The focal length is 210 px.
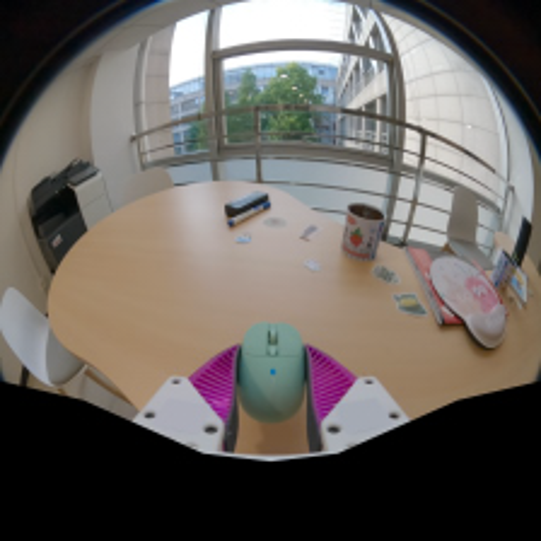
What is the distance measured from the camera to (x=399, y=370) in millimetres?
195

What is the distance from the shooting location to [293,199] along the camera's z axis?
60.4 cm

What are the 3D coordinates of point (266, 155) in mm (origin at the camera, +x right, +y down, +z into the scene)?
(-32, -909, 1514)

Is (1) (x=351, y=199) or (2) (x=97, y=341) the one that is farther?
(1) (x=351, y=199)

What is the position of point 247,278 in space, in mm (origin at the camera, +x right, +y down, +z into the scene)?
(-37, 14, 333)

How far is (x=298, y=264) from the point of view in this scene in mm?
360

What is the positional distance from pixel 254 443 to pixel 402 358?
0.195 meters

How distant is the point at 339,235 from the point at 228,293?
0.871ft

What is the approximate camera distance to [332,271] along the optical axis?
0.340m

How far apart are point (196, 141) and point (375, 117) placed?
1.529 m

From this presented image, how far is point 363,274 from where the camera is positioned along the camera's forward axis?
0.333 metres

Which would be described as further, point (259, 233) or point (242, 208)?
point (242, 208)

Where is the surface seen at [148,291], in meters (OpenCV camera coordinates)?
(-0.208, 0.036, 0.315)

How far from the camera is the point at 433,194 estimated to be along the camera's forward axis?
1.282 metres

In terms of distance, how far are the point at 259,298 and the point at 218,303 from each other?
0.195ft

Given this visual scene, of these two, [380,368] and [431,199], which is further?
[431,199]

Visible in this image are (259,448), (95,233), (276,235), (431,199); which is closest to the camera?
(259,448)

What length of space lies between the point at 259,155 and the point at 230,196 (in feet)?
3.476

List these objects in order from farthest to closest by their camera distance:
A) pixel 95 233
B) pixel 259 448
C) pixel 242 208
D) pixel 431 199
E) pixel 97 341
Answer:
1. pixel 431 199
2. pixel 95 233
3. pixel 242 208
4. pixel 97 341
5. pixel 259 448

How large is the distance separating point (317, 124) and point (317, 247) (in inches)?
54.74

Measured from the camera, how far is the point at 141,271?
357mm

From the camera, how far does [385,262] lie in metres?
0.357

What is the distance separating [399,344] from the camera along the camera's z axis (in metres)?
0.223
